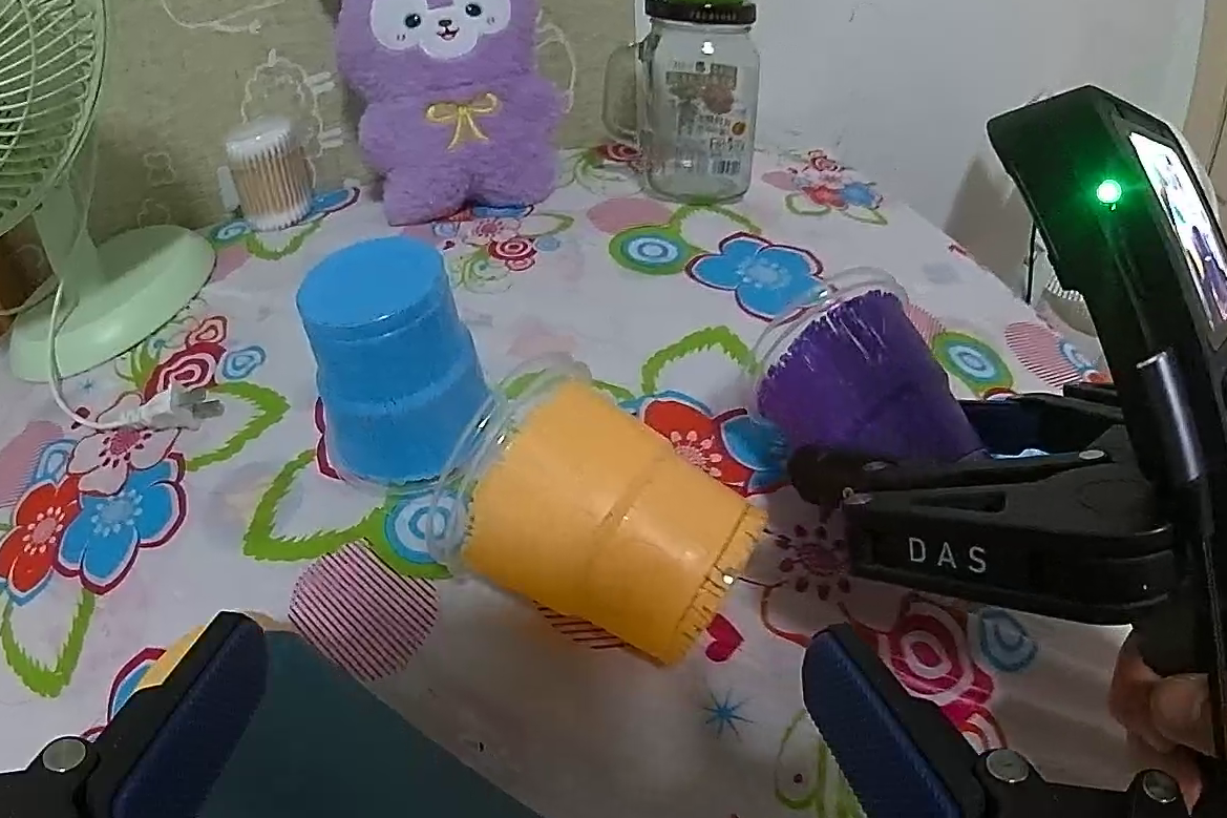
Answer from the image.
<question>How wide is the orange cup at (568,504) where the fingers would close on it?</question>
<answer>8.1 centimeters.</answer>
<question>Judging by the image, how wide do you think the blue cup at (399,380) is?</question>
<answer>5.8 centimeters.</answer>
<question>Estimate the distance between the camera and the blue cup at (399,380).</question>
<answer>21.5 centimeters.</answer>
